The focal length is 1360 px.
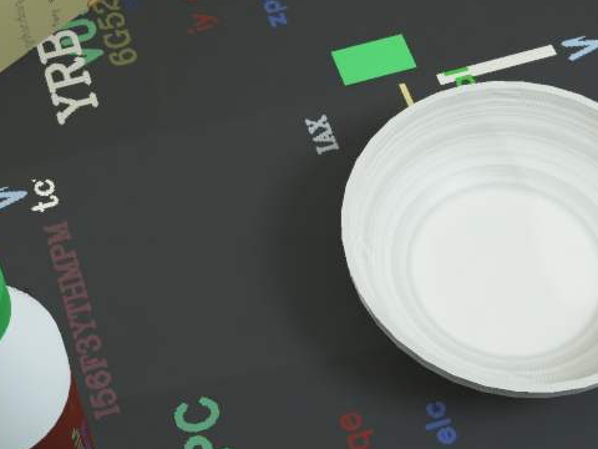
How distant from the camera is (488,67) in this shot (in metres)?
0.55

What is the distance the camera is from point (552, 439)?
468mm

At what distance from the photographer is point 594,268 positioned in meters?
0.50

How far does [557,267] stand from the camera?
49.7 centimetres

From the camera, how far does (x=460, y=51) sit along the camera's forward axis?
0.55 meters

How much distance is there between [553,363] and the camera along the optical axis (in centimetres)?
47.3

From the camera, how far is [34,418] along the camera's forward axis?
36.2 centimetres

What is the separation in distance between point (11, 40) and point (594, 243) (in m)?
0.24

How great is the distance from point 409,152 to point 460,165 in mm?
22

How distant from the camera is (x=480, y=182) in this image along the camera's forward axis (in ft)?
1.68

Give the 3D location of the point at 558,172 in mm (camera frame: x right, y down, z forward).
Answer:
(97, -19, 510)

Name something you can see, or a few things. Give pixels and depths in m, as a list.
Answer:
- bowl (520, 238): 0.503 m

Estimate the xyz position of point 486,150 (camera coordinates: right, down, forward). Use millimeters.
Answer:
(70, -28, 512)
